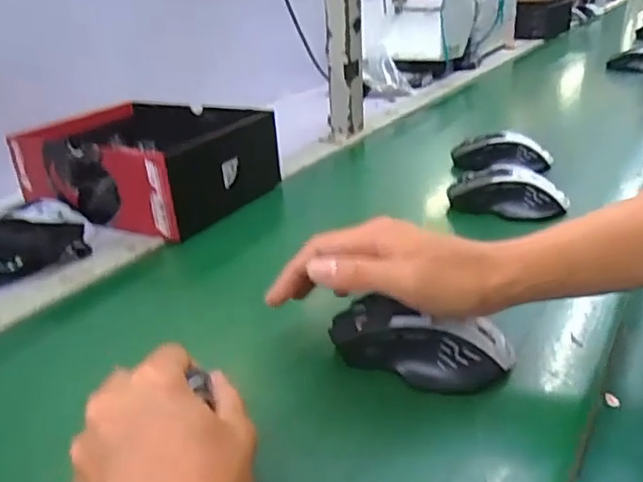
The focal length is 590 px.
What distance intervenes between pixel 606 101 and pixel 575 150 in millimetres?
152

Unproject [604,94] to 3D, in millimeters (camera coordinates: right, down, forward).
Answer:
(787, -408, 1642)

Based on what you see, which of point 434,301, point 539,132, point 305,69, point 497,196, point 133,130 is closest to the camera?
point 434,301

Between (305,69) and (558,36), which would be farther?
(558,36)

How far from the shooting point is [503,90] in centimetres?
145.9

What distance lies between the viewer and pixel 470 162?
2.307ft

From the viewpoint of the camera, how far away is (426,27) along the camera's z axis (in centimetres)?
139.8

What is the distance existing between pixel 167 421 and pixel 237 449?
3.6 cm

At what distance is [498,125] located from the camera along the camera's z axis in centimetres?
153.9

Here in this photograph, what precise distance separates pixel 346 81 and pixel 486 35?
756 mm

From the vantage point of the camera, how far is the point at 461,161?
0.711 metres

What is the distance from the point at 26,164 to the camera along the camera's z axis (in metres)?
0.651

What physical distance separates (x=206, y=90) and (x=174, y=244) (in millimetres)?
651

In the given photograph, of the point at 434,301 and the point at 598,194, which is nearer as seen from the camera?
the point at 434,301

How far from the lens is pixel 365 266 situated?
0.343 metres

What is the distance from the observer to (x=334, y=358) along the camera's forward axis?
0.396 meters

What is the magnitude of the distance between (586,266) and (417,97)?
0.807 m

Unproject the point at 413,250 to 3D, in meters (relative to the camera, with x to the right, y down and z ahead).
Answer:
(0.053, 0.006, 0.342)

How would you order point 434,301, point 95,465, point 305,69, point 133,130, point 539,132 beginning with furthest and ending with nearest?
point 539,132 > point 305,69 > point 133,130 > point 434,301 > point 95,465

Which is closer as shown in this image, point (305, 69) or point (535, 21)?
point (305, 69)

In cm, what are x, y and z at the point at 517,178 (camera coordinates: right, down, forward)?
(19.5, -6.3, 58.9)

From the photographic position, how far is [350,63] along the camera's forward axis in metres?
0.843

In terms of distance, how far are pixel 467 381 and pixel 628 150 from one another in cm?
165.9
